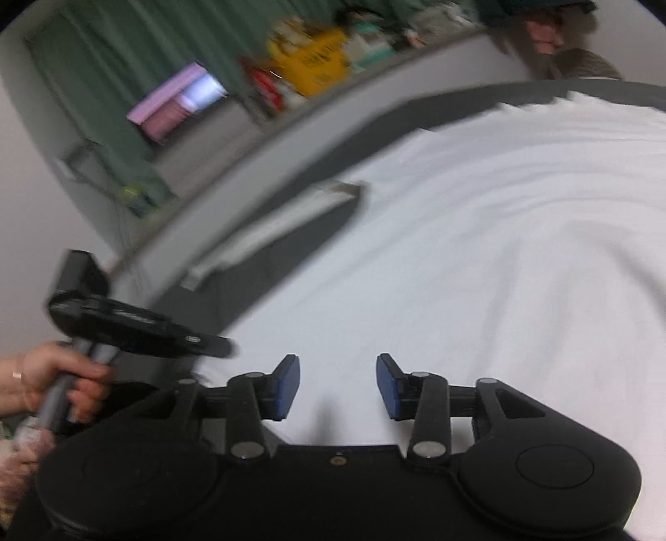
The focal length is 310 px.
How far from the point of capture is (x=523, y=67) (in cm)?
112.2

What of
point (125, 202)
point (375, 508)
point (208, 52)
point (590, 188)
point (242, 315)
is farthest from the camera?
point (208, 52)

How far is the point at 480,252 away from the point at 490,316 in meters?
0.073

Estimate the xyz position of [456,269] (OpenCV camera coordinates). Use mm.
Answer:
(101, -16, 258)

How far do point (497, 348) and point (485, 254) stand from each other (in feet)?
0.318

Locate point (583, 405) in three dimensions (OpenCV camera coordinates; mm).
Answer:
(138, 66, 126)

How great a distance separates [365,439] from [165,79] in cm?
145.2

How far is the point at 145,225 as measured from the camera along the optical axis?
69.4 centimetres

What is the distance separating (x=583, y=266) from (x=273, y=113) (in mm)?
1327

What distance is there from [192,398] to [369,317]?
20.9 centimetres

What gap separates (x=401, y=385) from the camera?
4.06 inches

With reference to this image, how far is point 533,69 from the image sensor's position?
1108 millimetres

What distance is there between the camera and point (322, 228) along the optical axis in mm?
465

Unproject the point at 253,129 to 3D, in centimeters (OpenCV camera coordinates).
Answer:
(-23.0, -42.0, 72.0)

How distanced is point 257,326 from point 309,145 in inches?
25.07

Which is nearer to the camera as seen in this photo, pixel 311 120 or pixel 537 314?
pixel 537 314

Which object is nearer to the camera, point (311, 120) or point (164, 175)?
point (164, 175)

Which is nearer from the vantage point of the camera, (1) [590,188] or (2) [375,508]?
(2) [375,508]

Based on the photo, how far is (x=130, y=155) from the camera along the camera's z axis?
3.143ft

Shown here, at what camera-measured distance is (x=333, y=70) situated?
1096 mm

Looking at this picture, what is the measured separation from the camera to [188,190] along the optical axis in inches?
27.46

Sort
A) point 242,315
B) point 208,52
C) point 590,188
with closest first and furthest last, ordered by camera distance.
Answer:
point 590,188, point 242,315, point 208,52

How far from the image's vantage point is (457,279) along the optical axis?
0.822 feet
